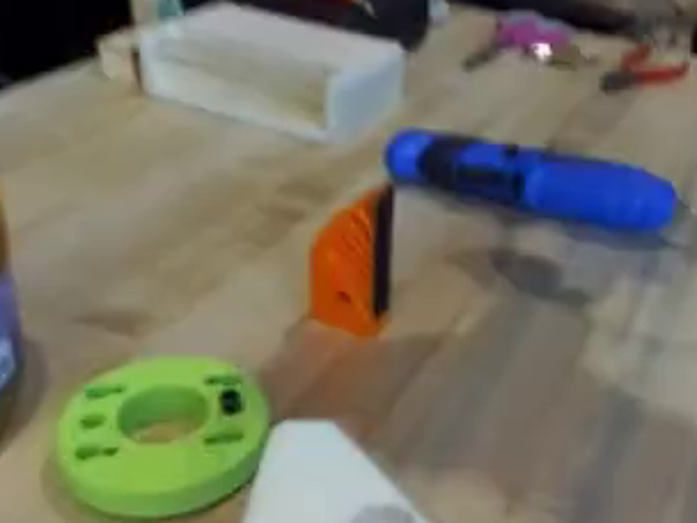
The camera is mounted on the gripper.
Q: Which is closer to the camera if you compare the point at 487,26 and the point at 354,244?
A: the point at 354,244
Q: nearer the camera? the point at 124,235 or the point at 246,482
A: the point at 246,482
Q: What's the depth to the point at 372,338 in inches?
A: approximately 18.0 in
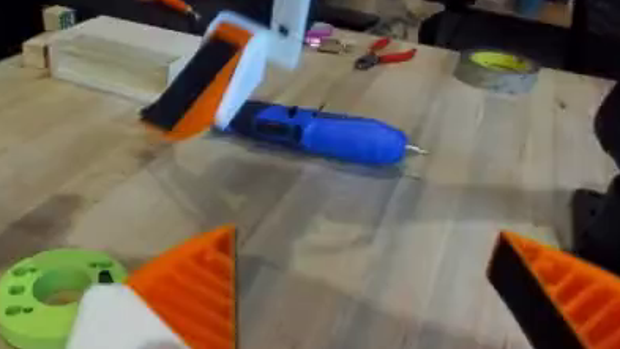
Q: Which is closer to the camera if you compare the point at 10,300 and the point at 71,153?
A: the point at 10,300
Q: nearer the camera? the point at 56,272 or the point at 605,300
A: the point at 605,300
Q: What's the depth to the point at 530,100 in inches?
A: approximately 31.8 in
